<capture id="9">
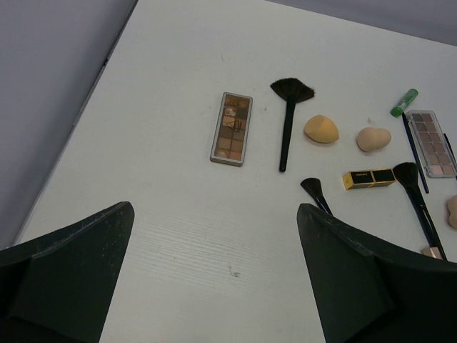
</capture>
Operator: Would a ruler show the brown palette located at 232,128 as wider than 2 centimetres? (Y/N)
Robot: Y.
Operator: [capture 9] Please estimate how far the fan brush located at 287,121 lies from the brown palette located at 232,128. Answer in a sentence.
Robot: The fan brush located at 287,121 and the brown palette located at 232,128 are 9.3 centimetres apart.
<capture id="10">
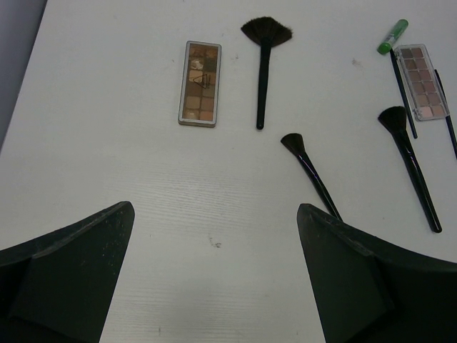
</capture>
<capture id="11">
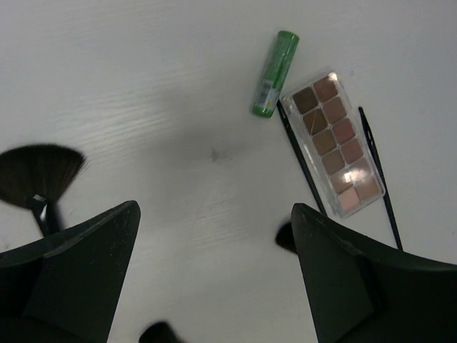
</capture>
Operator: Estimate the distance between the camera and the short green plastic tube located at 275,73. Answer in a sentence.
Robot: From where the picture was taken, the short green plastic tube located at 275,73 is about 22.4 centimetres away.
